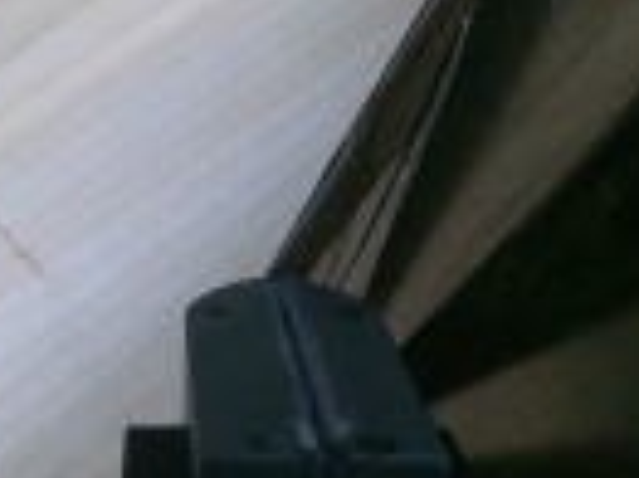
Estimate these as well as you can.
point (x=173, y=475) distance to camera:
9 centimetres.
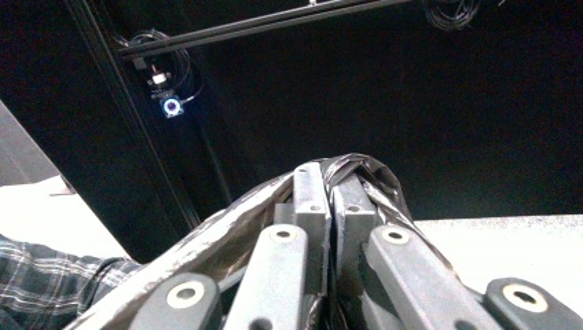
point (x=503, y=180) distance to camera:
107 centimetres.
